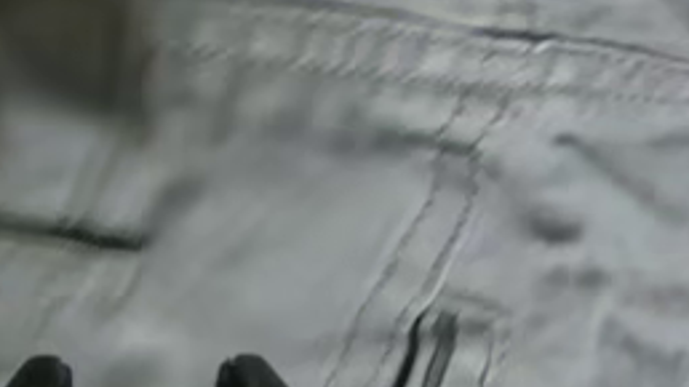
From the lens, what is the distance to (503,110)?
177mm

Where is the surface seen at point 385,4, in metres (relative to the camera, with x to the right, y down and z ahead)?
(0.007, -0.033, 0.154)

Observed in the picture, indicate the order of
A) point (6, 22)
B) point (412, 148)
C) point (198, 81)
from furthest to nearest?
point (412, 148), point (198, 81), point (6, 22)

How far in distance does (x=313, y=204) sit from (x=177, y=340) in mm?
35

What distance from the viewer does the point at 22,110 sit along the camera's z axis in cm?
12.5

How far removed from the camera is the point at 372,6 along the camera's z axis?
15.3cm

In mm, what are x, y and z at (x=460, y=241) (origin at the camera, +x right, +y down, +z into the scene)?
(22, 9, 183)

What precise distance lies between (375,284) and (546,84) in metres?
0.051

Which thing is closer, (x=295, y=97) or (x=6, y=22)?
(x=6, y=22)

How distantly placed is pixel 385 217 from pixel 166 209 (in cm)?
4.5

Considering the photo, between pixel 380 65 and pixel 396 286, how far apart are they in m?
0.046

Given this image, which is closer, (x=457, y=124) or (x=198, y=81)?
(x=198, y=81)

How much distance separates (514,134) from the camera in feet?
0.592

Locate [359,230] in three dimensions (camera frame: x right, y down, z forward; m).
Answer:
(0.002, 0.007, 0.170)

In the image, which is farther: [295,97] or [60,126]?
[295,97]

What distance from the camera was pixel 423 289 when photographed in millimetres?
183

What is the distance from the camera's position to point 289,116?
15.3cm

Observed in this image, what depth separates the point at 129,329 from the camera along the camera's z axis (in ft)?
0.500

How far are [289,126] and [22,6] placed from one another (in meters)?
0.053

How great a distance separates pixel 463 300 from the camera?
18.9cm

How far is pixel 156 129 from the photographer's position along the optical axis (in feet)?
0.459

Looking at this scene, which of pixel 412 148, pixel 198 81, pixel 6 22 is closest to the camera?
pixel 6 22

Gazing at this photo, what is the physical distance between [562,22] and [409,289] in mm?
60
